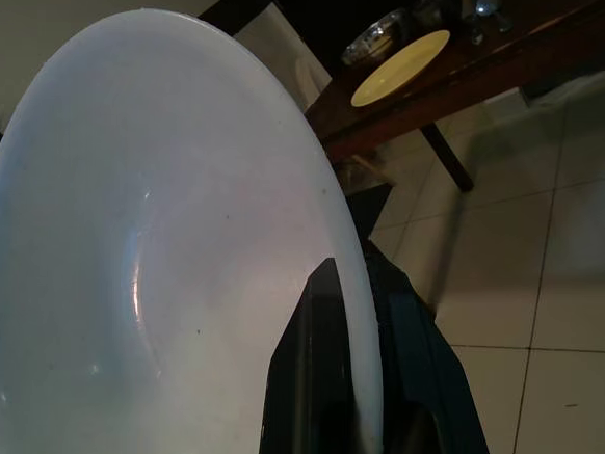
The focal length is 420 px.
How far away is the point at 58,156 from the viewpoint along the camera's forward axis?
0.134m

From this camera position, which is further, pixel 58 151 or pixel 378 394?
pixel 58 151

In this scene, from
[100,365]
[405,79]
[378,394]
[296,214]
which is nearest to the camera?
[378,394]

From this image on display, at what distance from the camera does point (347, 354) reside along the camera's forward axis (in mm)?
66

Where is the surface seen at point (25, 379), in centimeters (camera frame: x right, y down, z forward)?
(-9.4, 5.2, 14.4)

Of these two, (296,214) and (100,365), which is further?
(100,365)

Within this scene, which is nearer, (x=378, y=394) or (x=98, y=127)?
(x=378, y=394)

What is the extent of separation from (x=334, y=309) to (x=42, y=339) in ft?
0.410

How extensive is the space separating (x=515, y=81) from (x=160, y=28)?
25.18 inches

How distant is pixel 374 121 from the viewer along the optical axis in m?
0.757

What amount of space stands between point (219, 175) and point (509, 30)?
626 millimetres

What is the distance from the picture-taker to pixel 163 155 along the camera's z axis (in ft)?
0.415

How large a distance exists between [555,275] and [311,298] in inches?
46.02

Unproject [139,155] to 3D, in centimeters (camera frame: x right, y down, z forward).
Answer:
(-5.1, -2.2, 13.0)

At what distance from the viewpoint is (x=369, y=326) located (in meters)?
0.065

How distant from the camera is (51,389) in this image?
0.144 meters

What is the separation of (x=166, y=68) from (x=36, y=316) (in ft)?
0.340

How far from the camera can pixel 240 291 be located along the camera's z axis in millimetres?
124

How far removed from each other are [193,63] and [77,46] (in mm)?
35

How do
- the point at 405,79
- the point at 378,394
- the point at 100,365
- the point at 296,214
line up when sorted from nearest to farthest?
the point at 378,394 < the point at 296,214 < the point at 100,365 < the point at 405,79

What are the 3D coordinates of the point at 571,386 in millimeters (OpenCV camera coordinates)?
(550, 328, 866)

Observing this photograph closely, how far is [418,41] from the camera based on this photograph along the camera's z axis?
793 mm

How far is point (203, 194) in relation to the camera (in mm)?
125
